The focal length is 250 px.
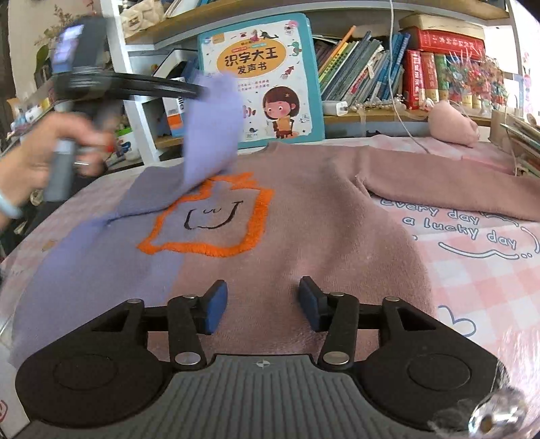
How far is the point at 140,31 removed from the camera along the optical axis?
399 mm

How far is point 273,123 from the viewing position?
1.521 ft

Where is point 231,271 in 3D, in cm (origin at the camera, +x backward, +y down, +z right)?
(-18.8, 3.5, -2.2)

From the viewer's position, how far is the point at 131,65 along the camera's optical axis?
46.9 centimetres

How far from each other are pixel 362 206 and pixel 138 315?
191 millimetres

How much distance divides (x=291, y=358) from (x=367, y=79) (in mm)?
569

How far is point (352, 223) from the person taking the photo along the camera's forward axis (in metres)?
0.196

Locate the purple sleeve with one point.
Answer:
[209, 135]

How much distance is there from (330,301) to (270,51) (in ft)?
1.625

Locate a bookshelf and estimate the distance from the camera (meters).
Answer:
(371, 115), 0.428 meters

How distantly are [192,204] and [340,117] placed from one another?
33.7 cm

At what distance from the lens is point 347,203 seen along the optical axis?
0.719 ft

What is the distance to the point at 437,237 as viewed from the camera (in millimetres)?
181

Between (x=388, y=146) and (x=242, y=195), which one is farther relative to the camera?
(x=388, y=146)

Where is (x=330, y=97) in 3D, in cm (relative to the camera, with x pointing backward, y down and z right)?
(-48.2, -27.5, 15.0)

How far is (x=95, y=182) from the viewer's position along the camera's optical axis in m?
0.593

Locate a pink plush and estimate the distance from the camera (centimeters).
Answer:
(454, 123), 33.0 centimeters

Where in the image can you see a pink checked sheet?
(489,270)

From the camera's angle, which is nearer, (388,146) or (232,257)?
(232,257)

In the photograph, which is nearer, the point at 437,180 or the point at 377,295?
the point at 377,295

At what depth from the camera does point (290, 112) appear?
0.450m
